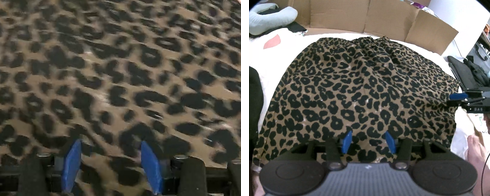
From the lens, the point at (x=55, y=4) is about 27.6 centimeters away.
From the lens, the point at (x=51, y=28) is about 26.0 centimeters away.
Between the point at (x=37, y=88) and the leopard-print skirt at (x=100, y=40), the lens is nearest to the point at (x=37, y=88).
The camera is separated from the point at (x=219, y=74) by 22.8 centimeters.
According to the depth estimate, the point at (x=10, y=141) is 19.8 centimeters from the camera.
